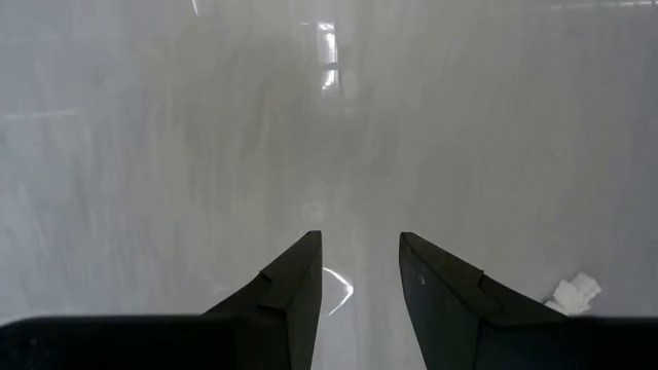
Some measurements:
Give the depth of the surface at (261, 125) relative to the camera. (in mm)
147 mm
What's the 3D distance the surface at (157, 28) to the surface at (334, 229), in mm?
115 mm
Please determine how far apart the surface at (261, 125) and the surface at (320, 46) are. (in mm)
42 mm
